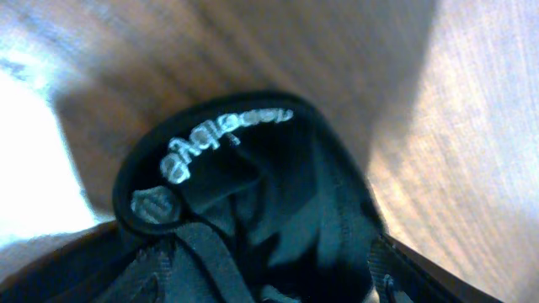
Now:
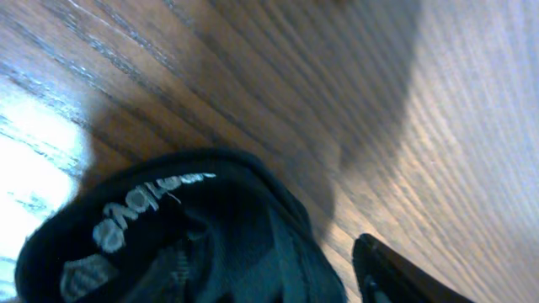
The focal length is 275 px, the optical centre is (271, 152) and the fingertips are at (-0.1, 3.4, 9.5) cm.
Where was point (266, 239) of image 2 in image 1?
[309, 187]
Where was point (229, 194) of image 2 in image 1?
[283, 138]
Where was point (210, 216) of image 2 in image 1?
[264, 160]
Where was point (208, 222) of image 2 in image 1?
[262, 166]
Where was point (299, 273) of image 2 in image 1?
[338, 220]
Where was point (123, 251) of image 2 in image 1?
[186, 183]
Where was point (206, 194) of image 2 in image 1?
[262, 138]
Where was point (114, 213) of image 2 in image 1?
[179, 148]
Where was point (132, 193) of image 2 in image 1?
[196, 130]
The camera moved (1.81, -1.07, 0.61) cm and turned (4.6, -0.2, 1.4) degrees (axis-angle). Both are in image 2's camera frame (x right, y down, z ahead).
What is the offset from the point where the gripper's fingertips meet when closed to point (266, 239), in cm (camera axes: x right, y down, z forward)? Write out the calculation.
Match in image 1: (309, 187)
Lens distortion: small
With the camera's turn undone = (309, 187) rotated by (-4.6, 0.2, -1.4) degrees = (312, 209)
Disparity in x = 312 - 266 = 46 px
Pixels from centre = 312 - 271 = 41 px
Depth = (focal length * move right - pixels from centre * move ahead) / disparity = (275 * 1.81 - 41 * 0.61) / 46 = (497.75 - 25.01) / 46 = 472.74 / 46 = 10.3 cm
Right of the camera = (x - centre x) * depth / focal length = (266 - 271) * 10.3 / 275 = -0.2 cm
Down from the camera = (y - centre y) * depth / focal length = (239 - 152) * 10.3 / 275 = 3.3 cm
From the fingertips = (right, down, depth) - fingertips = (-0.2, 3.3, 10.3) - (-0.1, 3.4, 9.5) = (-0.1, -0.1, 0.8) cm
Would closing now pinch that exact spot? maybe
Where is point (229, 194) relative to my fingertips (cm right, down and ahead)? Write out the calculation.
Match in image 1: (283, 138)
Lens distortion: small
With the camera's turn undone = (283, 138) rotated by (-4.6, 0.2, -1.4) degrees = (284, 160)
Disparity in x = 284 - 229 = 55 px
Pixels from centre = 284 - 271 = 13 px
Depth = (focal length * move right - pixels from centre * move ahead) / disparity = (275 * 1.81 - 13 * 0.61) / 55 = (497.75 - 7.93) / 55 = 489.82 / 55 = 8.9 cm
Right of the camera = (x - centre x) * depth / focal length = (229 - 271) * 8.9 / 275 = -1.4 cm
Down from the camera = (y - centre y) * depth / focal length = (194 - 152) * 8.9 / 275 = 1.4 cm
From the fingertips = (right, down, depth) - fingertips = (-1.4, 1.4, 8.9) - (-0.1, 3.4, 9.5) = (-1.3, -2.0, -0.6) cm
Would closing now pinch that exact spot? no
